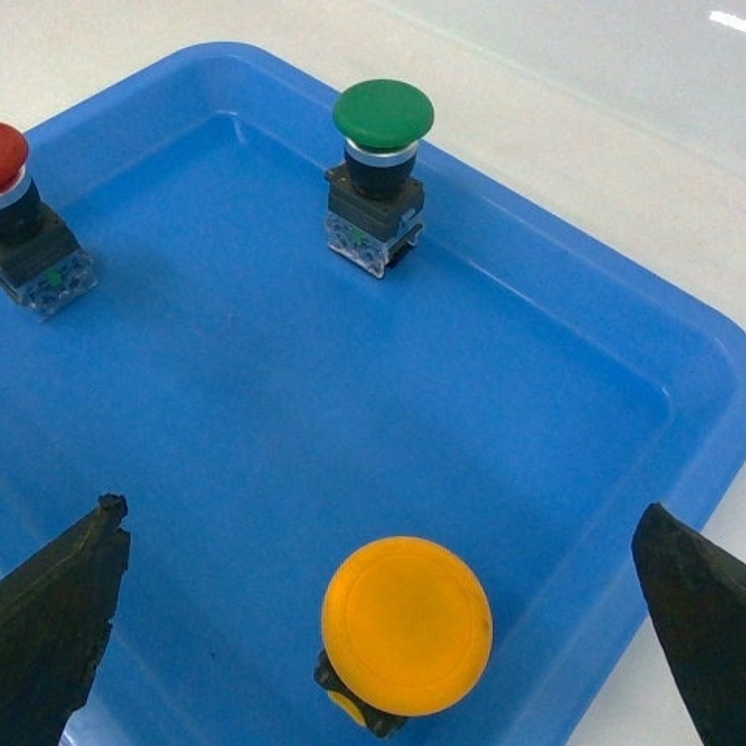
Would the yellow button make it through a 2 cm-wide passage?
No.

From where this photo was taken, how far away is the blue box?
Around 23.6 cm.

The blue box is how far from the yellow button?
Around 17.3 cm.

